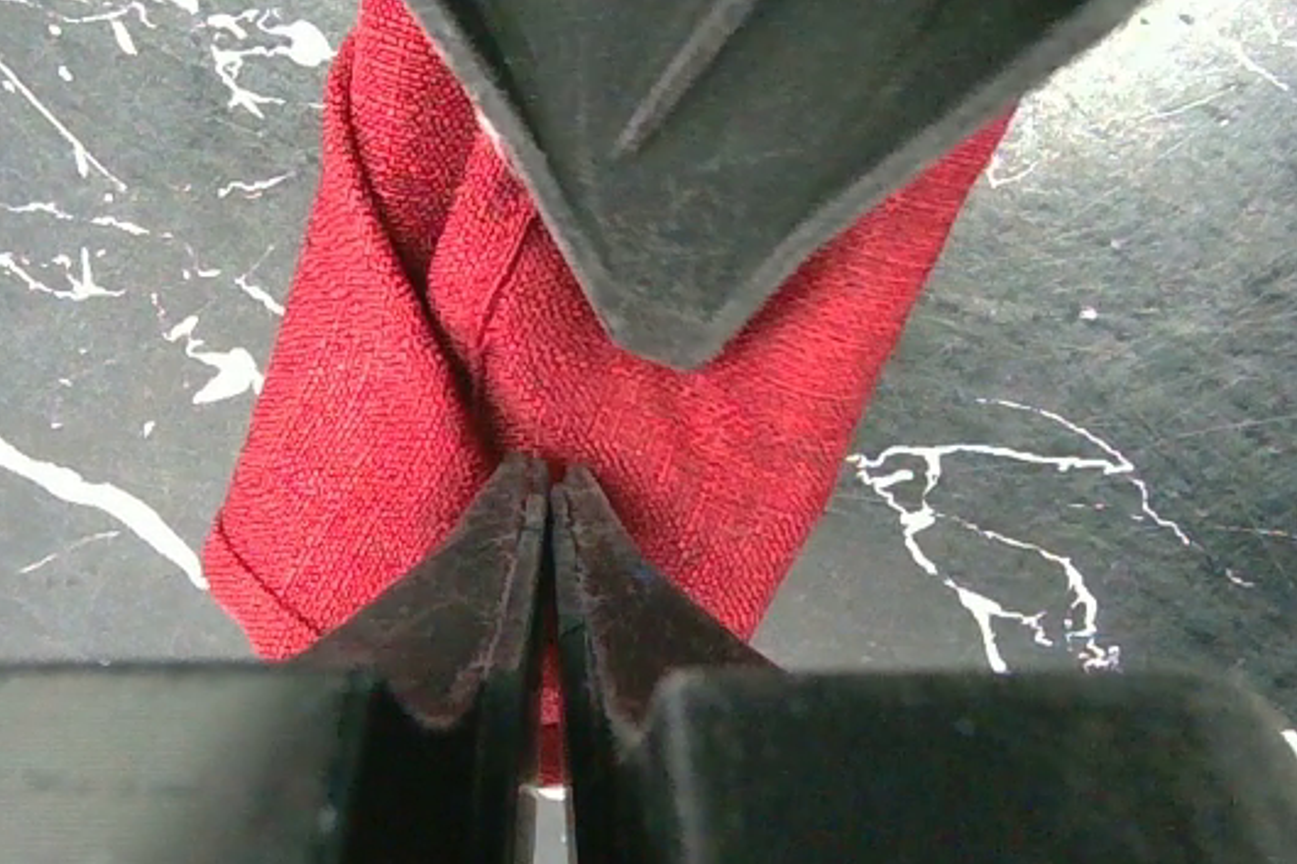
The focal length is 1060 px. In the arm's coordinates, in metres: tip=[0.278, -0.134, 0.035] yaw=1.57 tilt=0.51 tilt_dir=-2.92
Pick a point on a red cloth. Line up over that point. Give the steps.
Red cloth: at (449, 363)
Going straight down, the gripper lands at: (565, 408)
Gap right in the picture: about -0.013 m
Gap up in the picture: about 0.017 m
Picture right, in the arm's axes = (cos(yaw), sin(yaw)) = (cos(1.57), sin(1.57)) = (0.001, 1.000)
Picture up, in the arm's axes = (-sin(yaw), cos(yaw)) = (-1.000, 0.001)
Move = gap right * picture right + gap up * picture up = -0.013 * (0.001, 1.000) + 0.017 * (-1.000, 0.001) = (-0.017, -0.013) m
Target = tip + move = (0.278, -0.134) + (-0.017, -0.013) = (0.261, -0.147) m
Distance to move = sqrt((-0.017)^2 + (-0.013)^2) = 0.021 m
Lined up to begin with (within 0.02 m)? 0.021 >= 0.02, so no
